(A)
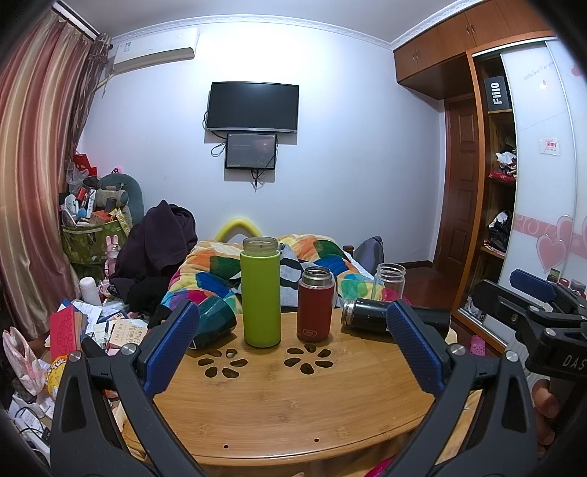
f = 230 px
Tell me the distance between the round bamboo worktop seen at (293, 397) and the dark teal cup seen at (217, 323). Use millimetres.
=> Around 171 millimeters.
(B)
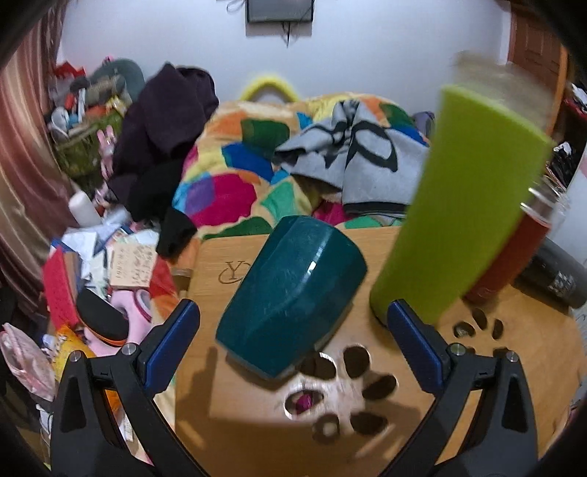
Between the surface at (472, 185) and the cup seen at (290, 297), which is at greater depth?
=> The cup seen at (290, 297).
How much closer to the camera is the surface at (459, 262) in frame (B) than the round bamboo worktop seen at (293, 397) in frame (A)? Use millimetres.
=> 150 millimeters.
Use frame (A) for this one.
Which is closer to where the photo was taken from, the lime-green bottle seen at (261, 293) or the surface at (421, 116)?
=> The lime-green bottle seen at (261, 293).
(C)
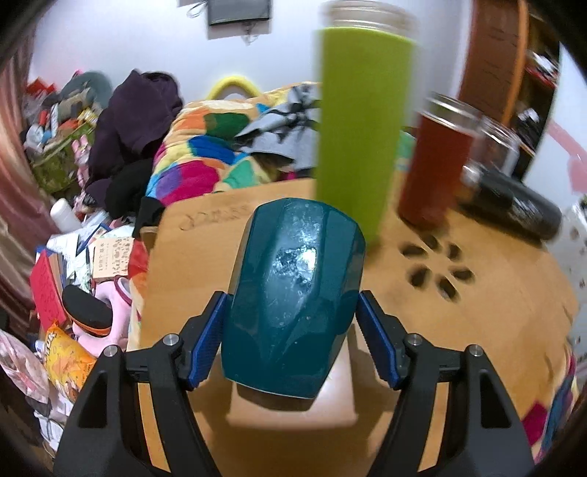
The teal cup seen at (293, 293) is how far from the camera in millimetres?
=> Around 87 millimeters.
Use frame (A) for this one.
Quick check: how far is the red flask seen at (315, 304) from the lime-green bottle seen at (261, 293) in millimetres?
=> Around 92 millimeters.
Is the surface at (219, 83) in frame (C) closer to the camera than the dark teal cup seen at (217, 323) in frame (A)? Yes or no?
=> No.
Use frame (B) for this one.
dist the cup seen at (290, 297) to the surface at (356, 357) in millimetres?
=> Around 81 millimeters.
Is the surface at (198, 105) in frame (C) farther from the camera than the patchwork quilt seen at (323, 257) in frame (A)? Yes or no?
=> No.
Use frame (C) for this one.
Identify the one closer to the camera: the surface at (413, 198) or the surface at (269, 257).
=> The surface at (269, 257).
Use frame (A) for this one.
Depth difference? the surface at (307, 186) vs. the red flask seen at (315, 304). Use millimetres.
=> Around 1552 millimeters.
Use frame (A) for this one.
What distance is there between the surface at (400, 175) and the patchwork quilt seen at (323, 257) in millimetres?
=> Around 1553 millimeters.
